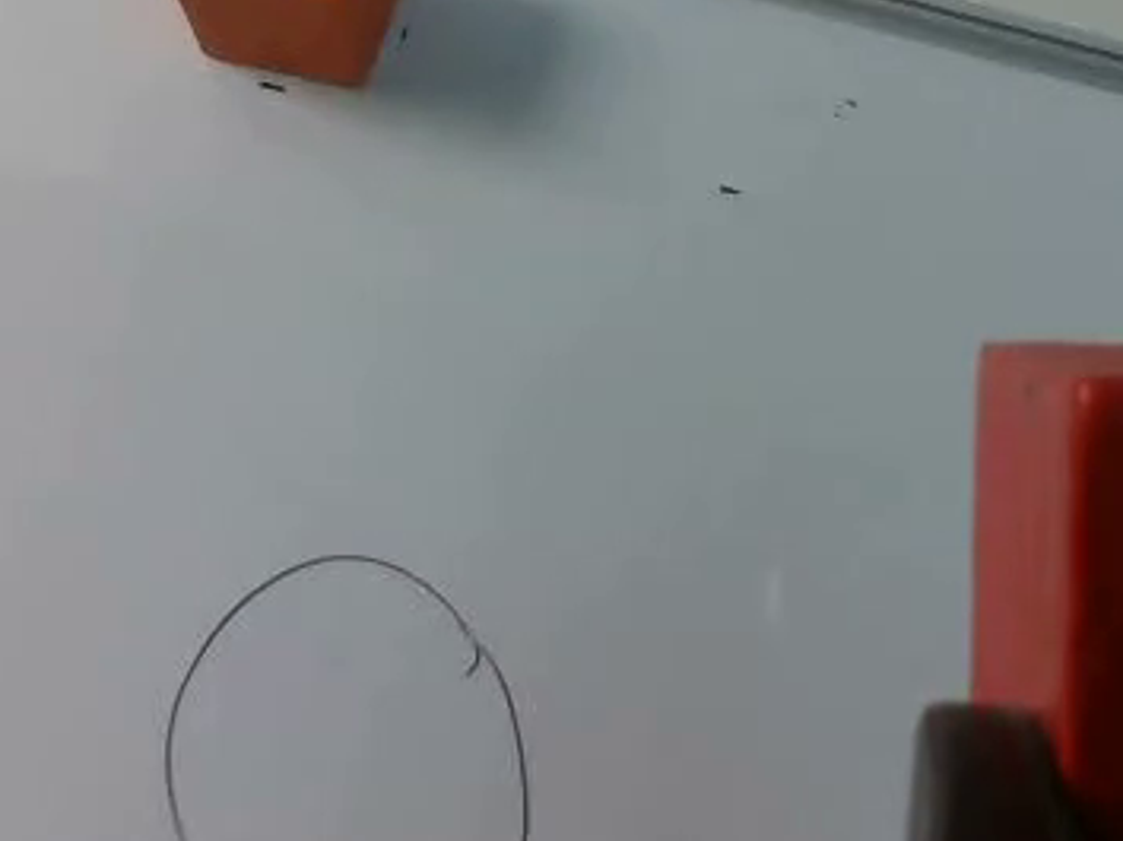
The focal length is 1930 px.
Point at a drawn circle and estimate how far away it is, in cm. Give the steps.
Location: (337, 642)
Edge pixels: (169, 796), (528, 796)
Apparent size = 528 - 169 = 359 px
Real size ≈ 9.1 cm
Distance = focal length · real size / apparent size = 1930 · 9.1 / 359 = 48.9 cm
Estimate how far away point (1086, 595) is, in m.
0.10
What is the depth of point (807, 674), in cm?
50.3
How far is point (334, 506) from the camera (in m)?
0.52
